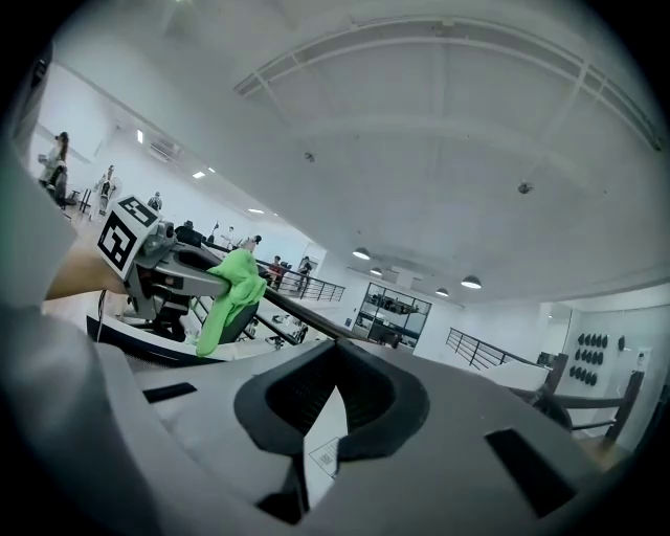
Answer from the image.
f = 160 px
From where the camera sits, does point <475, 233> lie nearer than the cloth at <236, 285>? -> no
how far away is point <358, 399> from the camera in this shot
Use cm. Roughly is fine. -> 8 centimetres.
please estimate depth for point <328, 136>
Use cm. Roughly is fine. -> The camera is 227 centimetres from point <328, 136>.
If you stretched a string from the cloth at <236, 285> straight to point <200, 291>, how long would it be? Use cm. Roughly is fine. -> I get 5 centimetres.
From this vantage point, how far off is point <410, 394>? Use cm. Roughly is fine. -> The depth is 5 centimetres.
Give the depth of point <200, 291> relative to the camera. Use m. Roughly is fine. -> Point <200, 291> sits about 0.17 metres away.
